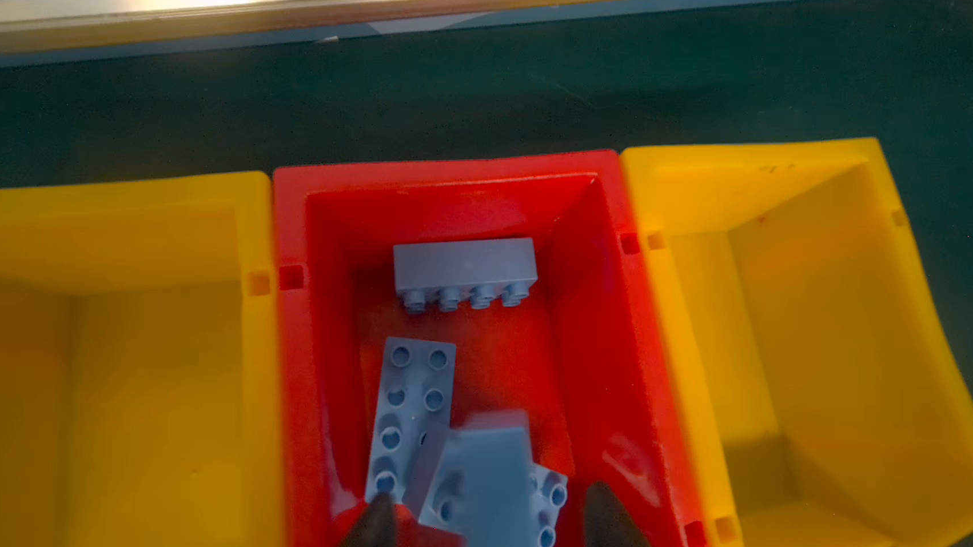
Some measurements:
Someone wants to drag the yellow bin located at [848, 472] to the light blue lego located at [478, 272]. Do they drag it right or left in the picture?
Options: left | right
left
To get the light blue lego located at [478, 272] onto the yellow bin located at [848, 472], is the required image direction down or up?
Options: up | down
down
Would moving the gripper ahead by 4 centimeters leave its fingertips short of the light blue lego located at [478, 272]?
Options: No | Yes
Yes
